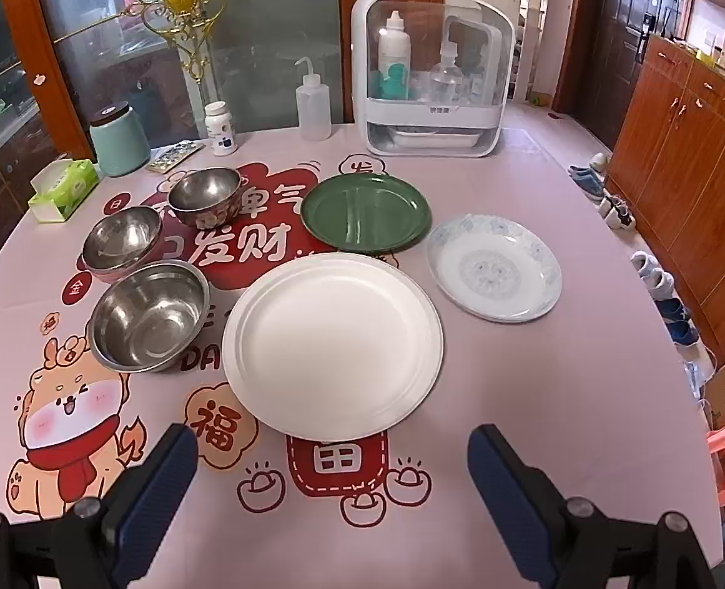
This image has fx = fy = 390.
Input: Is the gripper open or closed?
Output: The gripper is open, with its two fingers held wide apart.
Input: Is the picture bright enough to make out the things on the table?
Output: Yes, the table is well lit and the things on it are easy to make out.
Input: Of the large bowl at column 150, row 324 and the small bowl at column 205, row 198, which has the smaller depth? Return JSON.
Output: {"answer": "large bowl"}
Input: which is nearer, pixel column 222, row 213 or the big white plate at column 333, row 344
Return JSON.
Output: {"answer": "big white plate at column 333, row 344"}
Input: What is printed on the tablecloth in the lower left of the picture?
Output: A cartoon animal wearing a red scarf
